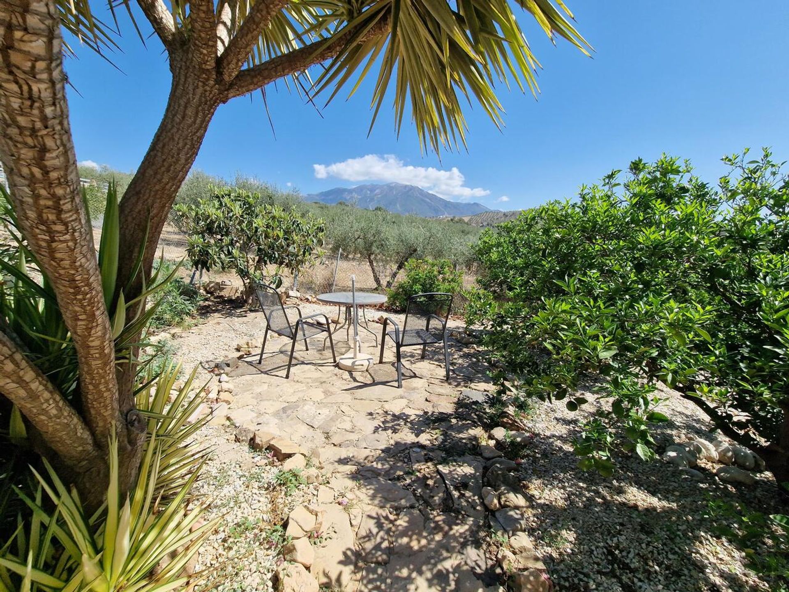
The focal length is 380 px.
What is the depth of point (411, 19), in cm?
225.5
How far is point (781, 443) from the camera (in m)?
2.477
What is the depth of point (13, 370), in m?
1.449
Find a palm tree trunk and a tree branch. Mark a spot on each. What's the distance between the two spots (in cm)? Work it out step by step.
Palm tree trunk: pixel (162, 182), depth: about 187.3 cm
Tree branch: pixel (297, 60), depth: about 220.2 cm
Gap across the image: about 99.7 cm
Depth gap = 220.2 - 187.3 = 32.9 cm
Total distance = sqrt(gap across the image^2 + depth gap^2) = sqrt(99.7^2 + 32.9^2) = 105.0 cm
